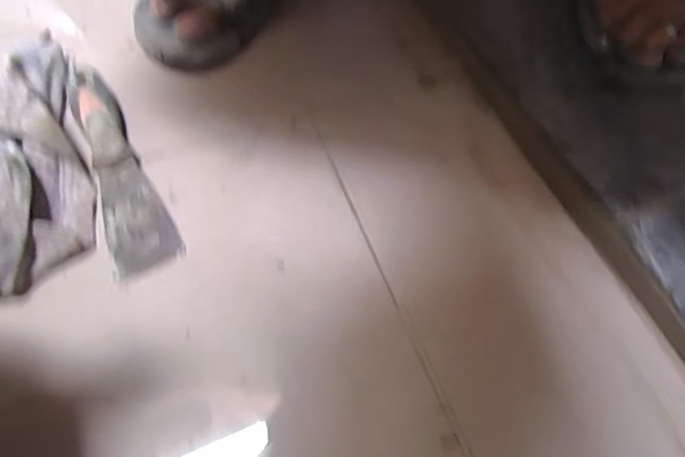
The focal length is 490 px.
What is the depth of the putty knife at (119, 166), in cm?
37.4
